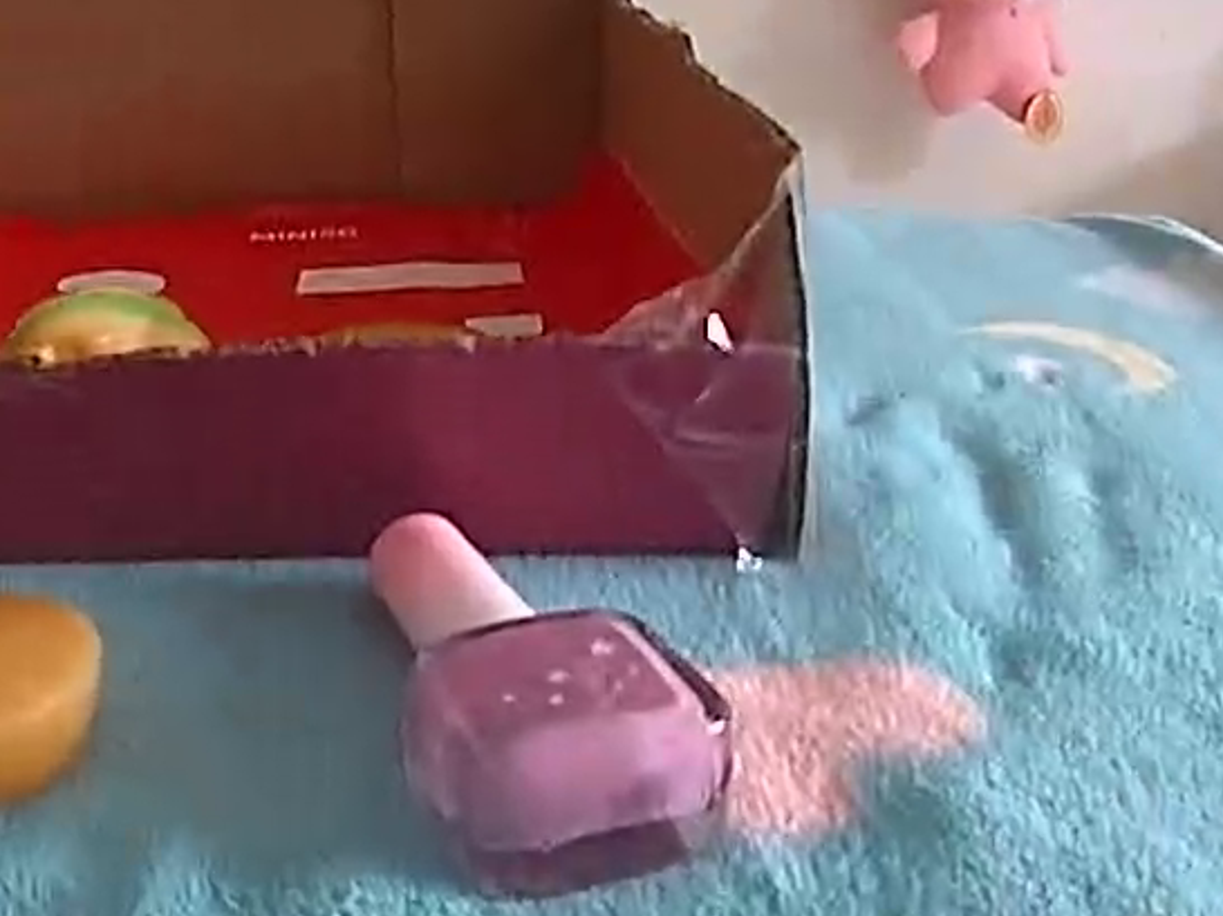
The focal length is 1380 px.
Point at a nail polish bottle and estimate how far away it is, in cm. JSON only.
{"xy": [567, 755], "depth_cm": 16.0}
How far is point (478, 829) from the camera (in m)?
0.163
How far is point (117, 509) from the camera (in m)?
0.230
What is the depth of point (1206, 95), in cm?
115.4
